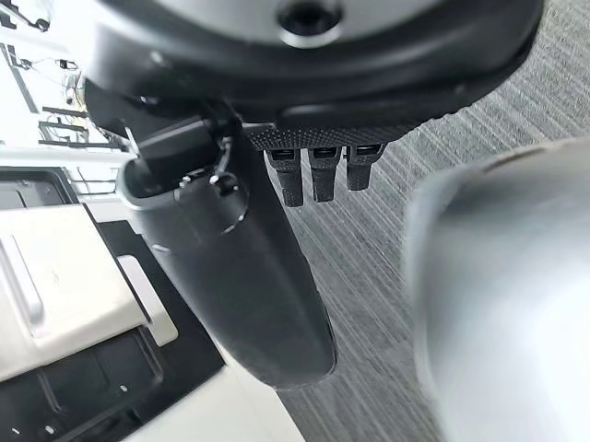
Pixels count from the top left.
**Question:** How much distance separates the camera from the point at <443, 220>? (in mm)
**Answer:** roughly 135 mm

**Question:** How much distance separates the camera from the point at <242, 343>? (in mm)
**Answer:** roughly 87 mm

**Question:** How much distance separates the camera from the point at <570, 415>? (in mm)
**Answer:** roughly 92 mm

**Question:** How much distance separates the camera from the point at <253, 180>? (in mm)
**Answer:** roughly 64 mm

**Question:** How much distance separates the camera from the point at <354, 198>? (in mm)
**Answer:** roughly 669 mm

